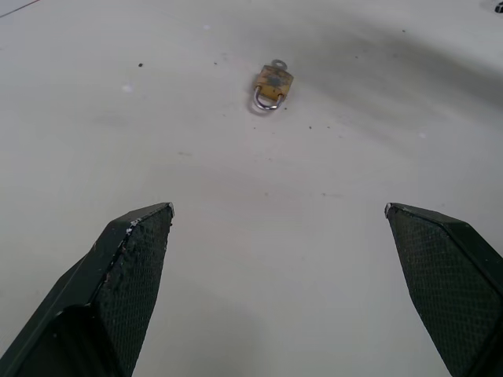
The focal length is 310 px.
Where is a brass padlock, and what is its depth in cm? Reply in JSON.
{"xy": [273, 84], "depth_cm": 20.9}
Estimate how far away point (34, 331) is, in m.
0.05
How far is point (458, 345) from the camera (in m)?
0.07
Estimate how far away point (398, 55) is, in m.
0.28
